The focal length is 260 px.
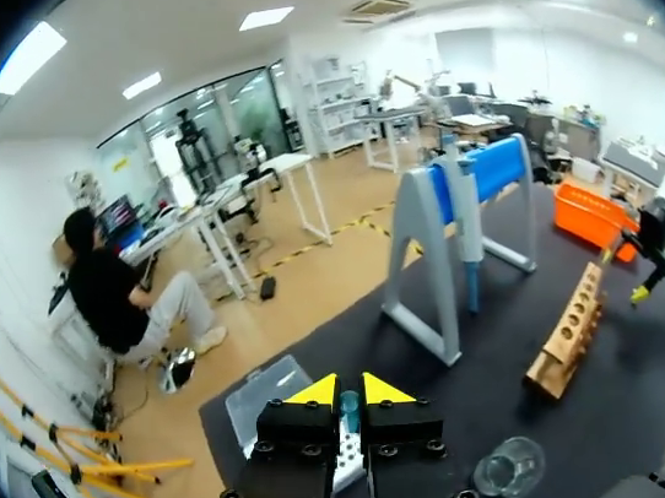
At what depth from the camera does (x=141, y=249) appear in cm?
126.6

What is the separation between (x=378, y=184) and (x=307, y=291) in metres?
1.745

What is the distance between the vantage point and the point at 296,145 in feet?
18.083

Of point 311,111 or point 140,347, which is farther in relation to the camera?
point 311,111

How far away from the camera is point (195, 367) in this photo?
139.3cm

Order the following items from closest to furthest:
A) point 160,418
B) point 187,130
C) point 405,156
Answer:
point 160,418, point 187,130, point 405,156

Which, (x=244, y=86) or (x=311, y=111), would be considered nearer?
(x=311, y=111)

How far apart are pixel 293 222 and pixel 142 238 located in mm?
1524

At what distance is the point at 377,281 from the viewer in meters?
1.636

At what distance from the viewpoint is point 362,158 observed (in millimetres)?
3941

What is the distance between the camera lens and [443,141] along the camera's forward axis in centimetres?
24.0

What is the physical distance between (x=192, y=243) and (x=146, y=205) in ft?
8.395

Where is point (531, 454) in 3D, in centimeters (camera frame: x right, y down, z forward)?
(21.2, 21.3, 14.8)

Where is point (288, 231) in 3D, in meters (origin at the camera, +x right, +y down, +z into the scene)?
(-0.423, -0.176, 2.519)

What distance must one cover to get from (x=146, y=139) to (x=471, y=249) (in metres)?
5.829

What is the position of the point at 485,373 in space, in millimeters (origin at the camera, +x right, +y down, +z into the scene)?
(225, 179, 304)

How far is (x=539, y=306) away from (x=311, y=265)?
5.551 ft

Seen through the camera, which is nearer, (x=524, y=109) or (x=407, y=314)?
(x=407, y=314)

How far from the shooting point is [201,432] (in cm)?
100.7

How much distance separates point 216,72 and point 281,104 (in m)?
1.669

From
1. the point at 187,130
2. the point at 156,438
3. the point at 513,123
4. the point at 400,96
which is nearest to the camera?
the point at 156,438

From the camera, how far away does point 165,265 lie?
278.4cm

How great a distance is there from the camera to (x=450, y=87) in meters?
2.596
